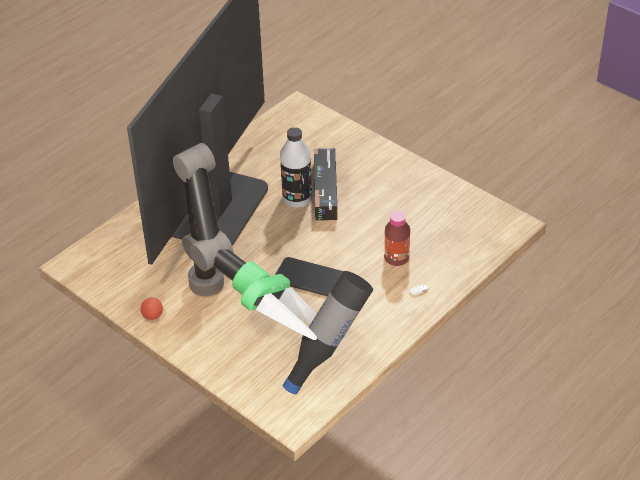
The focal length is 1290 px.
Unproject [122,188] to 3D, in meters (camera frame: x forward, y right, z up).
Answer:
(3.743, -0.573, 0.149)

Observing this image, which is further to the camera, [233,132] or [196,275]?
[233,132]

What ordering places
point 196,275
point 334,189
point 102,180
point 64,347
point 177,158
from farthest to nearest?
point 102,180 → point 64,347 → point 334,189 → point 196,275 → point 177,158

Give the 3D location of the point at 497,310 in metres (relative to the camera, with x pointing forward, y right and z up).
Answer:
(3.365, 0.463, -0.184)

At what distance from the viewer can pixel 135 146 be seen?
2252 mm

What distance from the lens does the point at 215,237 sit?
7.415ft

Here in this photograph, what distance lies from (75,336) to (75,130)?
0.854m

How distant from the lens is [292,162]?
2598 millimetres

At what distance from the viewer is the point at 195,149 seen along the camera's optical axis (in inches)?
90.11

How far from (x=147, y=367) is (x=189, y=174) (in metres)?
1.086

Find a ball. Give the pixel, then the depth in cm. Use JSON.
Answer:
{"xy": [151, 308], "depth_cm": 242.9}

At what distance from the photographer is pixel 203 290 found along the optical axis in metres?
2.485

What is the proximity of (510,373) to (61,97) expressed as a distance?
68.13 inches

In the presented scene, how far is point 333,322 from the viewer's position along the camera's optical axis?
7.097 feet

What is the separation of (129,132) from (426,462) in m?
1.208

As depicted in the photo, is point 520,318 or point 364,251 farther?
point 520,318

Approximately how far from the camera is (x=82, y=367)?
3251mm

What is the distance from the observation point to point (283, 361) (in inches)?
93.57
